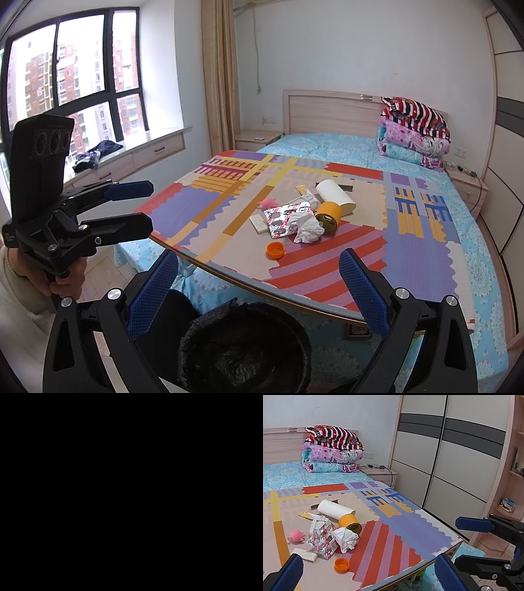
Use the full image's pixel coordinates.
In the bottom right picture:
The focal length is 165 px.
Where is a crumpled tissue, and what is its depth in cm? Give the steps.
Location: (346, 539)
Endpoints: (340, 527), (352, 549)
Size in pixels = √((352 − 340)² + (549 − 527)²) = 25 px
Actual size ≈ 5.5 cm
Depth = focal length × actual size / size in pixels = 165 × 5.5 / 25 = 36.3 cm
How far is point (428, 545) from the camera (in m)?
0.42
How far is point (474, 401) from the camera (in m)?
1.26
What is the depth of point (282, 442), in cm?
168.1
